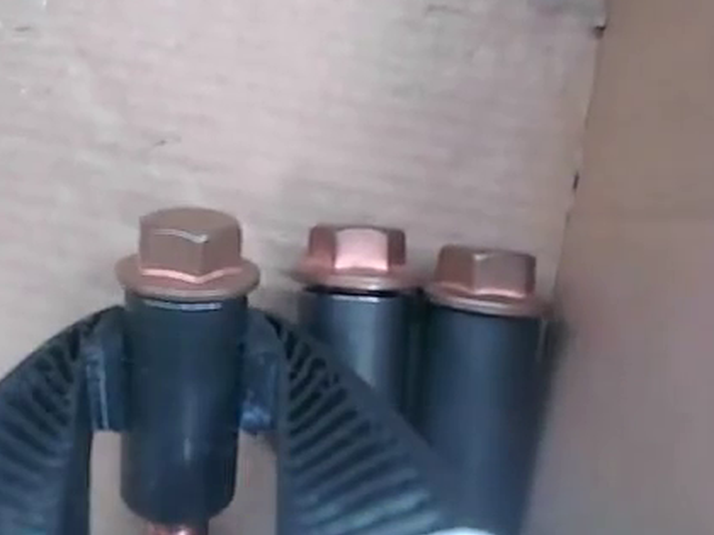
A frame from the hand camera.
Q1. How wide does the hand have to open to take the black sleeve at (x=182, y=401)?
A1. 2 cm.

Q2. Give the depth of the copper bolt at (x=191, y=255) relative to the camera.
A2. 11 cm.

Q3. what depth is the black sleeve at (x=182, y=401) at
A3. 11 cm.

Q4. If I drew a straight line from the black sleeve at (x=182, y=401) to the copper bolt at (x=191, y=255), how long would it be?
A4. 2 cm.

